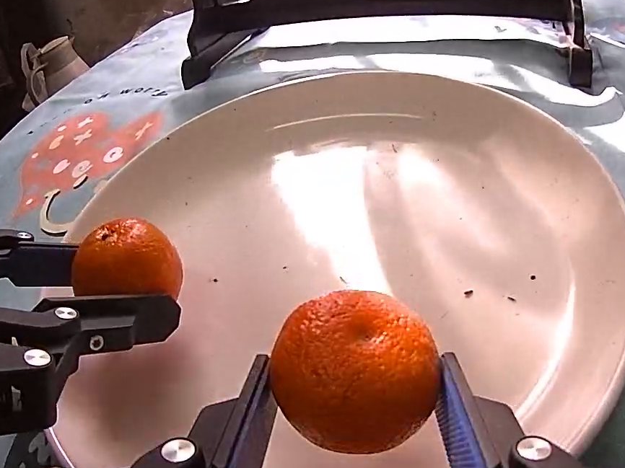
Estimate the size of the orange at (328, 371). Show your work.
Actual span ~ 4.2 cm
Edges: (269, 371), (439, 371)
Span in the image = 439 - 269 = 170 px
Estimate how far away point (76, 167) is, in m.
0.301
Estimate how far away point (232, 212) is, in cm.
22.4
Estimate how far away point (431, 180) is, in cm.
21.6
